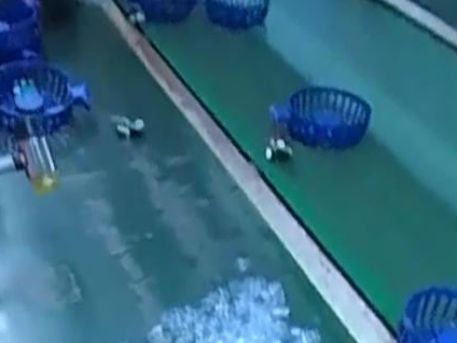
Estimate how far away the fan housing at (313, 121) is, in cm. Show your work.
Edge pixels: (269, 109), (368, 123)
Actual span: about 10.6 cm
Span in the image = sqrt((368 - 269)^2 + (123 - 109)^2) = 100 px
Focal length: about 780 px
Distance from the camera = focal length * actual span / span in the image = 780 * 10.6 / 100 = 82.7 cm
